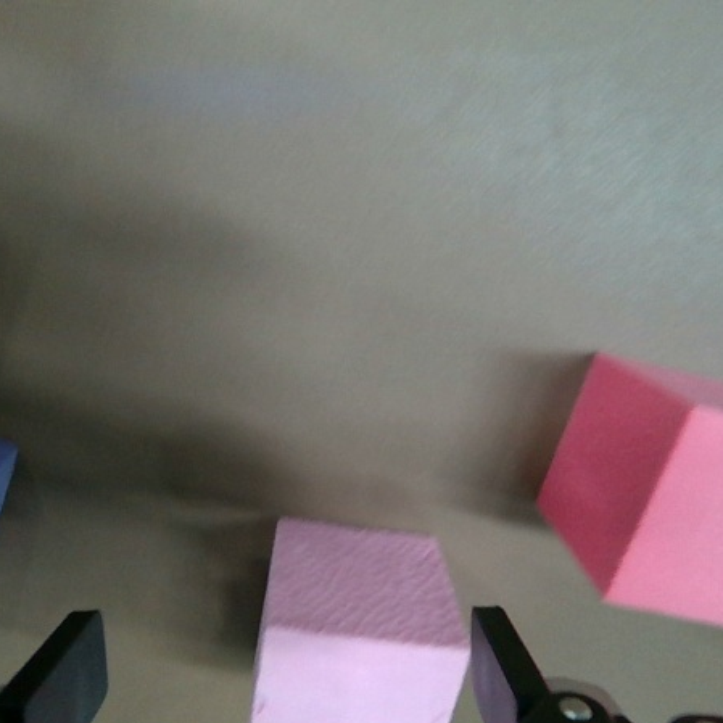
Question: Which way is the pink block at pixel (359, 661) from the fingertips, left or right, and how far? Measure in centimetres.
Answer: right by 1.9

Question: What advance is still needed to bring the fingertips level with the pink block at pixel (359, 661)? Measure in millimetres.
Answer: 5

